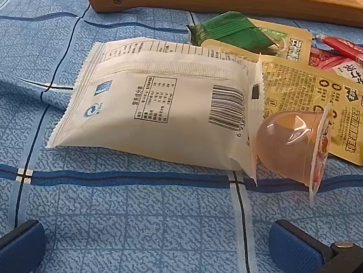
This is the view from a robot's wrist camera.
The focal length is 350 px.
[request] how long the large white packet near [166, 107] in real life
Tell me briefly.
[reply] Best guess, 109 millimetres.
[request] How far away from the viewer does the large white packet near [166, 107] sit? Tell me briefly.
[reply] It's about 170 millimetres away.
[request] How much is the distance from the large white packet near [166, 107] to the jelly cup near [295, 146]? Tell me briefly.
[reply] Around 65 millimetres, point to point.
